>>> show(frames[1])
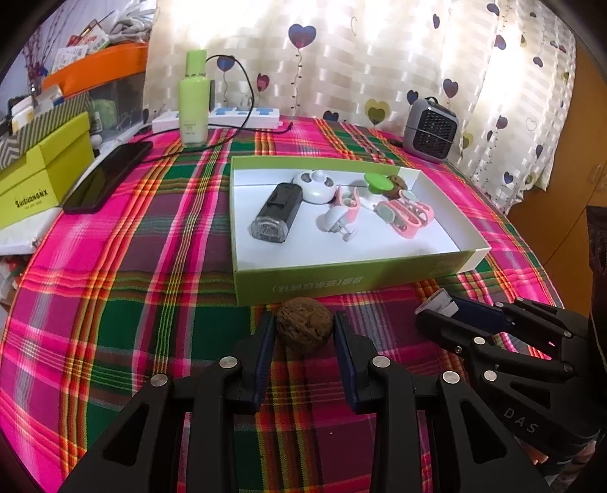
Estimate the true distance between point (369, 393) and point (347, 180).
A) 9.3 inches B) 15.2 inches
A

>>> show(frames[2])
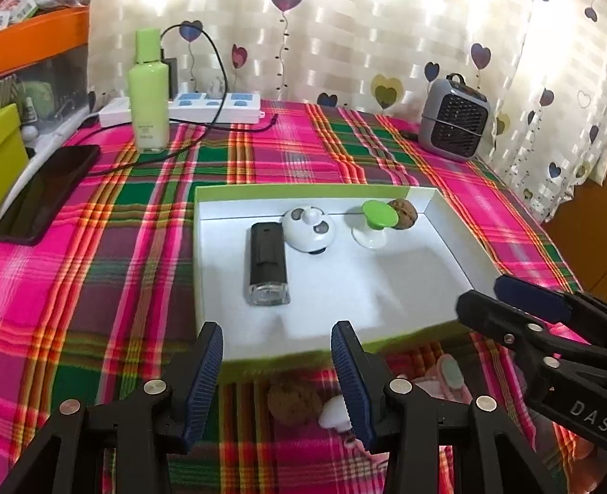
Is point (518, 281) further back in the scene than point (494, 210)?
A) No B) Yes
A

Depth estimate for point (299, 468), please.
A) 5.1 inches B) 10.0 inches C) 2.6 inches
A

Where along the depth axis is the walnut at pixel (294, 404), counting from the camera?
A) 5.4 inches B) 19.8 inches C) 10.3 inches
A

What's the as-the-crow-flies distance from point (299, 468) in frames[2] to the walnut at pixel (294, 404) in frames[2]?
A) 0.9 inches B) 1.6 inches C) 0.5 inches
B

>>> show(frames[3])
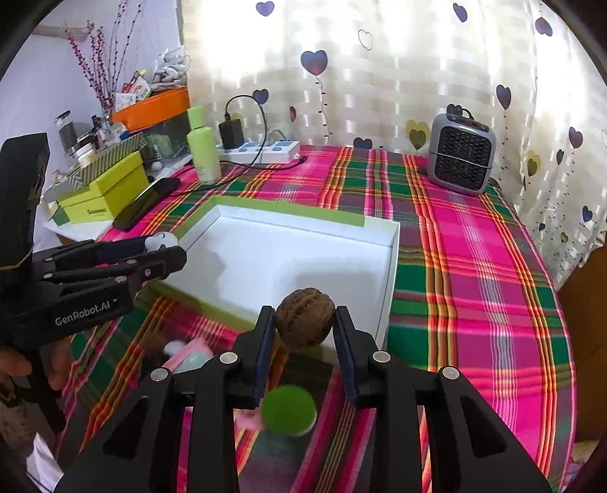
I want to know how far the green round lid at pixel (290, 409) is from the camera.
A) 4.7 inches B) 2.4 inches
A

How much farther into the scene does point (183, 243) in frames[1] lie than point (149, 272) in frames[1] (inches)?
0.9 inches

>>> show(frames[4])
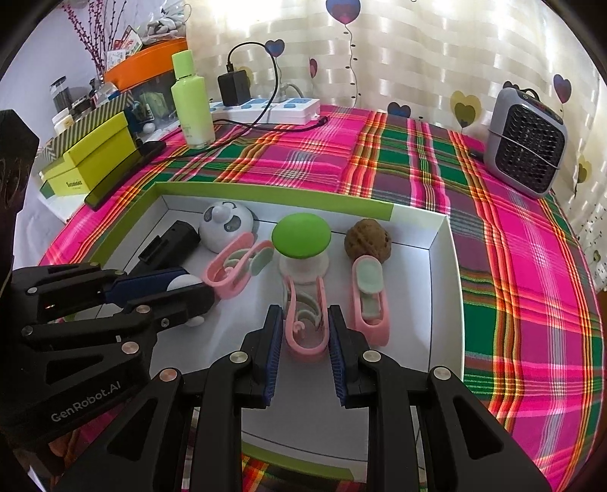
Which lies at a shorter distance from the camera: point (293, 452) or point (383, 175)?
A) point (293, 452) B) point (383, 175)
A

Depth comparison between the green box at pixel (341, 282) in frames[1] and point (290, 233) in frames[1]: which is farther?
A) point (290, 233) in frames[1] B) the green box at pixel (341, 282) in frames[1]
A

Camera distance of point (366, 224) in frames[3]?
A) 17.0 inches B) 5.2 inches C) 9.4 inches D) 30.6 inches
C

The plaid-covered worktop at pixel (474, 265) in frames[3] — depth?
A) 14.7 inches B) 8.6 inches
B

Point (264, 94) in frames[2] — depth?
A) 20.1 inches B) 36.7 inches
A

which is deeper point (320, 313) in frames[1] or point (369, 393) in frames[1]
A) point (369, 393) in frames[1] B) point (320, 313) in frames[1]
B

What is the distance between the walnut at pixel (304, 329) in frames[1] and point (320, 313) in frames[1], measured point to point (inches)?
0.4 inches

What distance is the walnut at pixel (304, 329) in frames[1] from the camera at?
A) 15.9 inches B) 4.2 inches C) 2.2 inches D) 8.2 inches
B

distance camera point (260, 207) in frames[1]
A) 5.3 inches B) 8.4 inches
B

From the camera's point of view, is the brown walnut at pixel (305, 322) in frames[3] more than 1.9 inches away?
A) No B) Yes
B

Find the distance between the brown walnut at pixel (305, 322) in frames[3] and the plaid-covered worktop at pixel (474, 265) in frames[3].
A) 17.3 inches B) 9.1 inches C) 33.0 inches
B

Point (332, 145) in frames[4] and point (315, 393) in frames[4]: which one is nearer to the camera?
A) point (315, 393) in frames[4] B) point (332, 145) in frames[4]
A

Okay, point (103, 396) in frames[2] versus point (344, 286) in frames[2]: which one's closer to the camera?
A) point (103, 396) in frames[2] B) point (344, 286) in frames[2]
A

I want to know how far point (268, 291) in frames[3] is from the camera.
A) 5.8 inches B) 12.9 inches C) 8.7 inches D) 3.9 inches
C

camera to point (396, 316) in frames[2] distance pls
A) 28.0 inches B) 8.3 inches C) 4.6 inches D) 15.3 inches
B

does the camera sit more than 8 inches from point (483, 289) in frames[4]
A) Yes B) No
B

